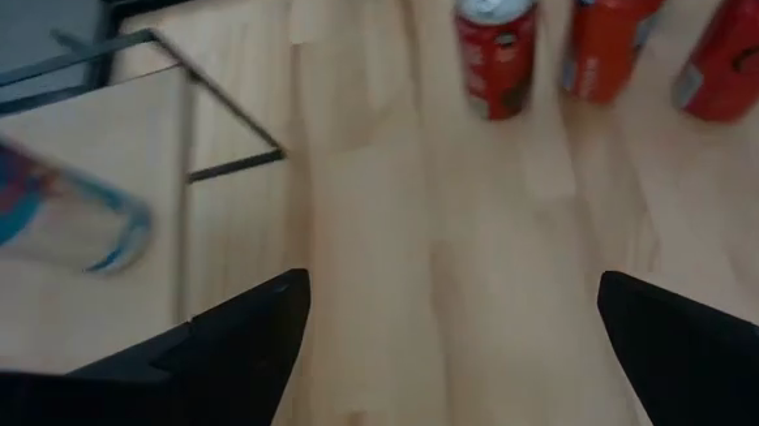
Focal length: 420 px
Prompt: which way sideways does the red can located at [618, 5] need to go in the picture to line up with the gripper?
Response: left

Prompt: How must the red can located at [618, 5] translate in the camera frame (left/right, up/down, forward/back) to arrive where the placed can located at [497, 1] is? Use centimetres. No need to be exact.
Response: 8 cm left, 1 cm up and 1 cm forward

